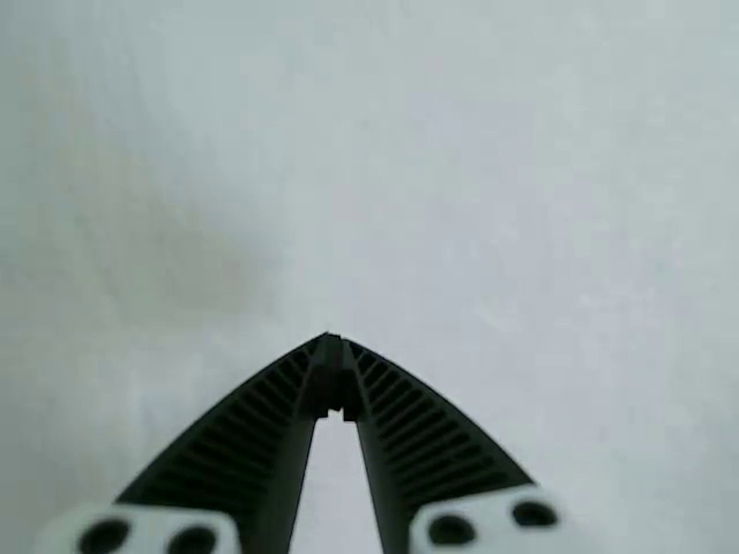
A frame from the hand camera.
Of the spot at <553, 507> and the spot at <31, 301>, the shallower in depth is the spot at <553, 507>.
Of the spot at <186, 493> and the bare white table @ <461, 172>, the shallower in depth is the spot at <186, 493>.
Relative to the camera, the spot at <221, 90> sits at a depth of 6.2in.
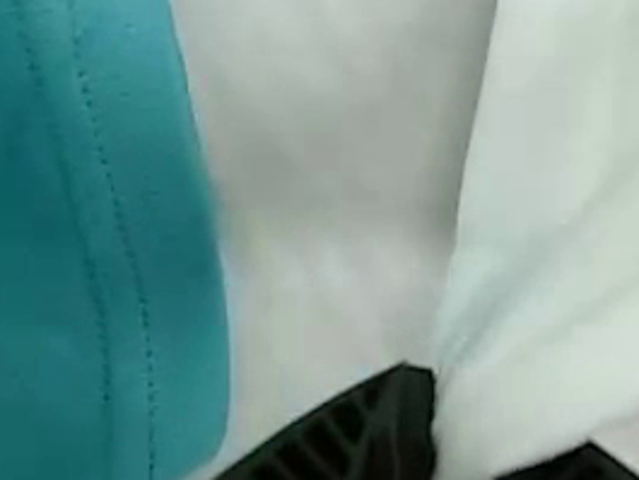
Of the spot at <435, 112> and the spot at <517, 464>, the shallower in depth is the spot at <517, 464>.
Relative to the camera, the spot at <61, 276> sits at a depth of 7.0in.
